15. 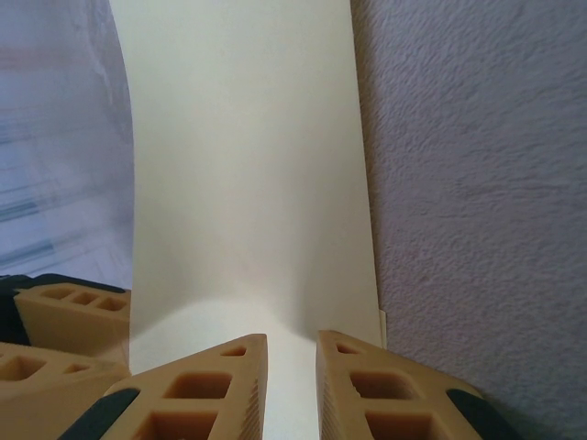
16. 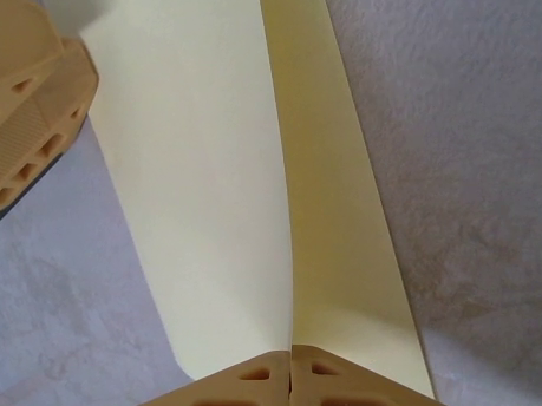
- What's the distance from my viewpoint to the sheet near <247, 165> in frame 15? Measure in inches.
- Close to 3.6 inches.
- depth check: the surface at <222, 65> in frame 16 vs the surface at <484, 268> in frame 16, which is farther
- Farther: the surface at <222, 65> in frame 16
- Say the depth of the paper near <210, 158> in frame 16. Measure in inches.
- About 4.7 inches.
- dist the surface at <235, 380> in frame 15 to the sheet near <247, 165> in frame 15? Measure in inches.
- About 2.0 inches, straight-line.
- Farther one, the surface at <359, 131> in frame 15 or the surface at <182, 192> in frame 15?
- The surface at <182, 192> in frame 15 lies farther out.
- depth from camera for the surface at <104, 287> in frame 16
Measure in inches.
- Roughly 7.8 inches.
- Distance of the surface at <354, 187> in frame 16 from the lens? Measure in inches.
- 3.7 inches or so.
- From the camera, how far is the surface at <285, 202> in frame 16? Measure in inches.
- Roughly 4.2 inches from the viewpoint.
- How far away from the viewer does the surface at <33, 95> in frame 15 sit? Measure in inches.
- Around 10.8 inches.
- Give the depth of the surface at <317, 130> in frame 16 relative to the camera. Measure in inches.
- About 3.7 inches.
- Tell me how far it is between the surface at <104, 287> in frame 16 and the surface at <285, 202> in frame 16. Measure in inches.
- ~4.8 inches
